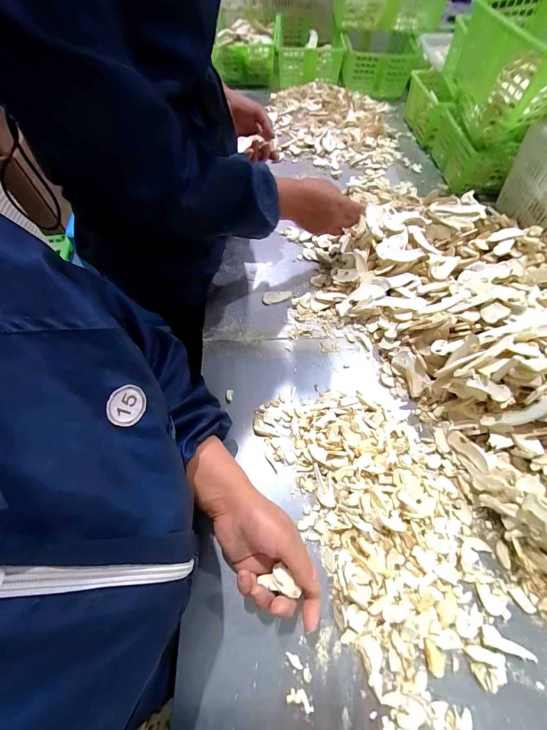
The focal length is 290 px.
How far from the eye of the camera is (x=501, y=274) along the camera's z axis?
1.614ft

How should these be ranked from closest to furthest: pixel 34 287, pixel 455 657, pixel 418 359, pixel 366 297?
1. pixel 34 287
2. pixel 455 657
3. pixel 418 359
4. pixel 366 297

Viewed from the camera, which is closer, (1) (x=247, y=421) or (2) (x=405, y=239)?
(1) (x=247, y=421)

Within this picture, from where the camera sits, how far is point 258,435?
430 mm

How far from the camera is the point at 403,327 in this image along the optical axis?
49.3cm

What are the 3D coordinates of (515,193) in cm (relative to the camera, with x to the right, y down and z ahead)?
(51.8, -36.5, 62.9)

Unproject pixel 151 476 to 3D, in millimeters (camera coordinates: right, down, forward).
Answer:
(-95, 86, 229)

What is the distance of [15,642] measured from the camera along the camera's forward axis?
142mm

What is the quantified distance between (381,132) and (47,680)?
1102mm

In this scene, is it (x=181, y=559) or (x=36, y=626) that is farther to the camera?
(x=181, y=559)

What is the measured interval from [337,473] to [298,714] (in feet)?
0.774

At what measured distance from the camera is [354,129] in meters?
0.817

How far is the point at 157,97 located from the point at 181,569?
441mm

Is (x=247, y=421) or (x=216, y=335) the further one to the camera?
(x=216, y=335)

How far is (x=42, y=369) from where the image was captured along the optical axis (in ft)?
0.604

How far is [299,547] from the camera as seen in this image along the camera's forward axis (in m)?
0.308

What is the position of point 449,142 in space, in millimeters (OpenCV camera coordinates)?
(441, -555, 737)

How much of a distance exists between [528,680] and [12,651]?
48.5cm

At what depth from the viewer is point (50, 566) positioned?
0.524 ft

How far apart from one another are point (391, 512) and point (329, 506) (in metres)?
0.076

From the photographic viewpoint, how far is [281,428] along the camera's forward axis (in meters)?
0.438

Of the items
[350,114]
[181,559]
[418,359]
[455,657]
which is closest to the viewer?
[181,559]

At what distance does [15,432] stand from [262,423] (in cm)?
30.3
